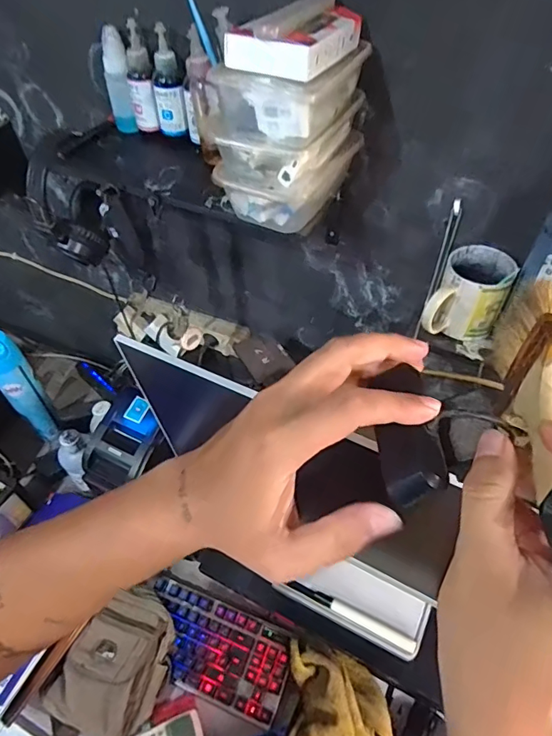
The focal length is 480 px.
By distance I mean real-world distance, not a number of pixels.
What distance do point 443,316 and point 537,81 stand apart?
10.37 inches

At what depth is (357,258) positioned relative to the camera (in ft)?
2.345

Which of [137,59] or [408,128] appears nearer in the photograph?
[408,128]

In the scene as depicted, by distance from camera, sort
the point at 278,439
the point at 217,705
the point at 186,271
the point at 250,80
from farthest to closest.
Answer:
the point at 186,271 > the point at 217,705 > the point at 250,80 > the point at 278,439

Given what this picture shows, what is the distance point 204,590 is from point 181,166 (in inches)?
26.52

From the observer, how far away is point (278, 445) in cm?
24.2

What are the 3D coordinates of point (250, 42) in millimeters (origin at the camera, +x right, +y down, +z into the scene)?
(-23, -287, 420)

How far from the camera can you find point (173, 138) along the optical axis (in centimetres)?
67.2

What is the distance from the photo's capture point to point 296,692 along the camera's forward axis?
0.711 m

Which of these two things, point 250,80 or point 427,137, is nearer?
point 250,80

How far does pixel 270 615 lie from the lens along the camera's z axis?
2.590ft

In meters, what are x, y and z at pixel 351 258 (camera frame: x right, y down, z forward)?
(0.114, -0.165, 0.719)

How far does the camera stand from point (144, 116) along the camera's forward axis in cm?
66.0

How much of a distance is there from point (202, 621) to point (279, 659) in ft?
0.438

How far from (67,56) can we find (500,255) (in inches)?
29.45

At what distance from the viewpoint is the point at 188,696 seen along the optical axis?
0.720 m

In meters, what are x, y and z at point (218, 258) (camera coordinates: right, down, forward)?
(-0.103, -0.195, 0.847)

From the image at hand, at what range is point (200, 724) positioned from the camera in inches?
27.08

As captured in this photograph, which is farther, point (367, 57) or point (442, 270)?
point (442, 270)

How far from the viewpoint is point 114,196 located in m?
0.614

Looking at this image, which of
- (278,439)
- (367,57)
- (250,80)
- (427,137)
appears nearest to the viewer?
(278,439)

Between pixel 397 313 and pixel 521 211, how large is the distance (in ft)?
0.774

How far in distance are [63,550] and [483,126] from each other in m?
0.567
